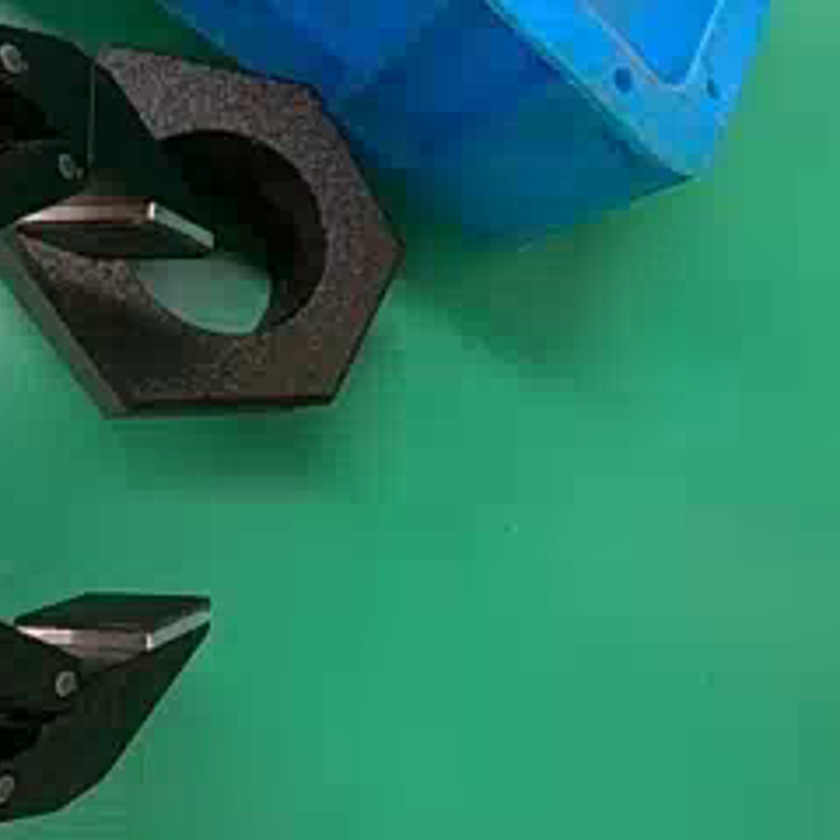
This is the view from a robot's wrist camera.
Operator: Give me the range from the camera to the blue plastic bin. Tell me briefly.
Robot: Depth: 8.0 in.
